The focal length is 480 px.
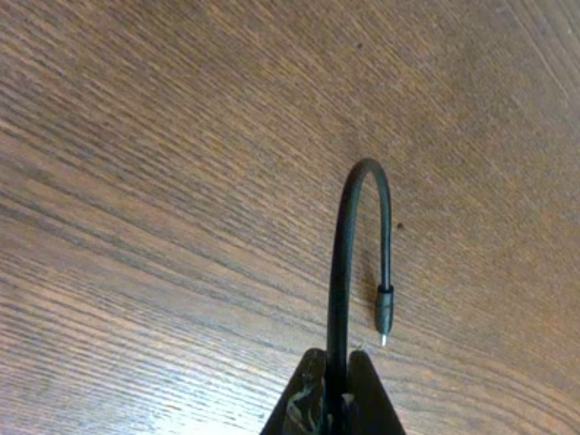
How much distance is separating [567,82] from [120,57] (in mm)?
198

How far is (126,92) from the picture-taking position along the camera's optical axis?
140mm

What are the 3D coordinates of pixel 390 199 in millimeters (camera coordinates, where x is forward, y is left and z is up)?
(187, -41, 7)

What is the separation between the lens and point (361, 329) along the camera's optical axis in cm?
19.7

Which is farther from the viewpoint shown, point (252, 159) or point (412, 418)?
point (412, 418)

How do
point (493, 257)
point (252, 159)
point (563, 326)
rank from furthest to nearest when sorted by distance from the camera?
point (563, 326), point (493, 257), point (252, 159)

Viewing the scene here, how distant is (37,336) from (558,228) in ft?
0.772

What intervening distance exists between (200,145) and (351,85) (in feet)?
0.189

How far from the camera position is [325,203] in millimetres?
175

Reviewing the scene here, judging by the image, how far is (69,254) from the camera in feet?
0.476

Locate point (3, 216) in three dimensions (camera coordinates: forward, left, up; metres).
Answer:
(0.136, 0.076, 0.000)

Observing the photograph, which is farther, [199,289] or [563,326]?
[563,326]

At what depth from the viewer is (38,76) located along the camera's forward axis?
5.17 inches

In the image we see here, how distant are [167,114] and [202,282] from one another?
2.19 inches

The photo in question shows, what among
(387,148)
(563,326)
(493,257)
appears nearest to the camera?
(387,148)

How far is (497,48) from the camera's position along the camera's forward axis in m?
0.191

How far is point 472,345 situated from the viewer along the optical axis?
229 millimetres

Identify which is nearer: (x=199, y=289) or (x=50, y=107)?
(x=50, y=107)

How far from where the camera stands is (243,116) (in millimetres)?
155

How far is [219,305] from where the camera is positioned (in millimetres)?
168

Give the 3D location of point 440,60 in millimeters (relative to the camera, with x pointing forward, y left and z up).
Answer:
(181, -60, 62)

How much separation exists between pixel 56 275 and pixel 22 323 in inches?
0.64

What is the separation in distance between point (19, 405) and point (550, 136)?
23.6 centimetres
